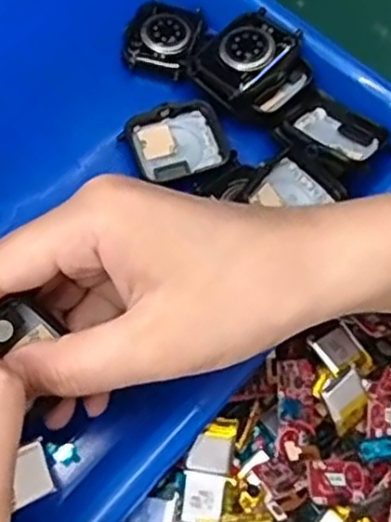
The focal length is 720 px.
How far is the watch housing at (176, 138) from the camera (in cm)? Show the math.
Edge pixels: (134, 162), (220, 126)
True size ≈ 4.2 cm
Apparent size = √((220 − 134)² + (162 − 126)²) = 93 px
Depth = focal length × true size ÷ apparent size = 720 × 4.2 ÷ 93 = 32.5 cm
